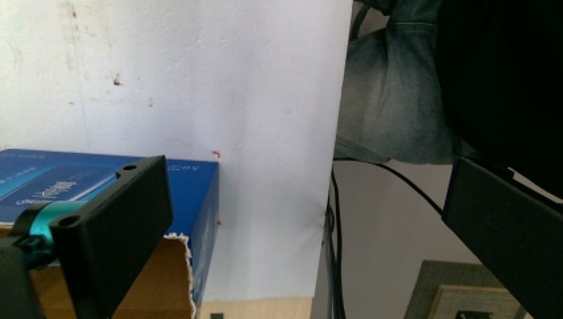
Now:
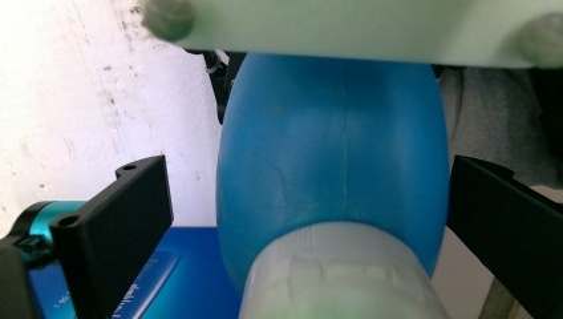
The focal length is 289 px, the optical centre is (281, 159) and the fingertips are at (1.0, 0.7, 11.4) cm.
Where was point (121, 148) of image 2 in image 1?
[75, 64]
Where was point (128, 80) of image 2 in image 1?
out of view
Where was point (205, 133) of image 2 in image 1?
[163, 60]
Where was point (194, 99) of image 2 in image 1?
[157, 25]
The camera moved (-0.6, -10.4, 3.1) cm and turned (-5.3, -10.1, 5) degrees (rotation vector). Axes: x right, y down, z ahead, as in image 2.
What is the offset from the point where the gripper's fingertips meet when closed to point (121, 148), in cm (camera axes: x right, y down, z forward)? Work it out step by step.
Match in image 1: (75, 64)
Lens distortion: small
Corrected for the turn = (75, 64) rotated by (5.3, 10.1, -5) degrees = (131, 60)
Disparity in y = 60 − 148 = -88 px
Pixels from centre = 60 − 159 = -99 px
Depth = (focal length × move down − pixels from centre × move ahead) / disparity = (289 × (-10.4) − (-99) × 3.1) / (-88) = (-3005.6 − (-306.9)) / (-88) = -2698.7 / (-88) = 30.7 cm
Right of the camera = (x − centre x) × depth / focal length = (121 − 281) × 30.7 / 289 = -17.0 cm
Down from the camera = (y − centre y) × depth / focal length = (148 − 159) × 30.7 / 289 = -1.2 cm
From the fingertips = (right, down, depth) − fingertips = (-17.0, -1.2, 30.7) − (1.0, 0.7, 11.4) = (-18.0, -1.9, 19.3) cm
Between the fingers? no
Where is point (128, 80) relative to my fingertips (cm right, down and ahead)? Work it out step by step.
Match in image 1: out of view, so can't triangulate
Depth by eye ≈ 27.8 cm
Right of the camera ≈ -14.9 cm
Down from the camera ≈ -7.7 cm
From the fingertips = (right, down, depth) − fingertips = (-14.9, -7.7, 27.8) − (1.0, 0.7, 11.4) = (-15.9, -8.4, 16.4) cm
Between the fingers? no
